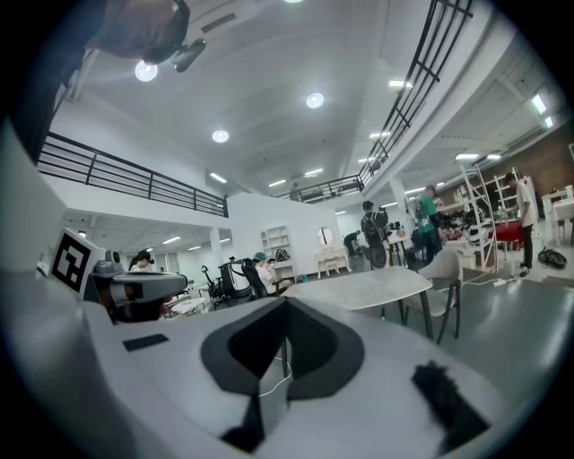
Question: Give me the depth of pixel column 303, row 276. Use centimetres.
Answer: Estimated at 418.2 cm.

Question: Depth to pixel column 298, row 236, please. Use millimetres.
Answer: Roughly 4444 mm.

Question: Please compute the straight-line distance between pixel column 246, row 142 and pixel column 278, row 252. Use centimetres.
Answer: About 450.6 cm apart.

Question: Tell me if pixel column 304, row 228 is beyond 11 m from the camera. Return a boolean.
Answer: false

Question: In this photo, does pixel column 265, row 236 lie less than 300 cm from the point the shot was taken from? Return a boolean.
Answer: false

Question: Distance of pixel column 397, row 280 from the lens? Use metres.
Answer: Approximately 0.851 m.

